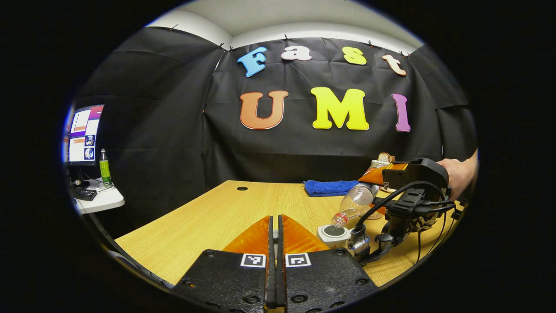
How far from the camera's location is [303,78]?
73.4cm

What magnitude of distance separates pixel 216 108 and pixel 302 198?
2.649 ft

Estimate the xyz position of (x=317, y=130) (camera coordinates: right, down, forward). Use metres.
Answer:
(0.226, -0.178, 0.722)

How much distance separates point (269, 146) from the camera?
2.523ft

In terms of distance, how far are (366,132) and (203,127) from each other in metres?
1.019

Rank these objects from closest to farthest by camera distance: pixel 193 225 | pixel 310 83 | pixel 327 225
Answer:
pixel 327 225 < pixel 193 225 < pixel 310 83

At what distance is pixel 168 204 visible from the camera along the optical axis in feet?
1.884

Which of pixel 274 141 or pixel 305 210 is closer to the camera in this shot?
pixel 305 210

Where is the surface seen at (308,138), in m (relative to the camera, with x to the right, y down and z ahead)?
(0.177, -0.130, 0.730)

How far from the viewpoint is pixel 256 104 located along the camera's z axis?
2.606 feet

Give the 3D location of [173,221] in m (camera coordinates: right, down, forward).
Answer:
(-0.272, 0.187, 0.255)

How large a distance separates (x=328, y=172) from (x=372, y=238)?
0.537 metres

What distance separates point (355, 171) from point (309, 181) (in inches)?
11.56

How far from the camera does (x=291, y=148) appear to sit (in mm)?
747

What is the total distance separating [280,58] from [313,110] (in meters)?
0.554

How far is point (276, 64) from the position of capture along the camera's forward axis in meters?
0.771

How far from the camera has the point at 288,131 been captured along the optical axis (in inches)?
29.60

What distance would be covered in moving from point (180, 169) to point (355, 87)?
1.205 m

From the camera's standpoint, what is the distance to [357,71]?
2.141 ft

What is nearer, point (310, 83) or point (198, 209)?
point (198, 209)

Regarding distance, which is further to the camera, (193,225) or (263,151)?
(263,151)

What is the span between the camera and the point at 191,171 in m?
0.731

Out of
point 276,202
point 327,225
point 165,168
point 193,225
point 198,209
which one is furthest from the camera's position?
point 165,168
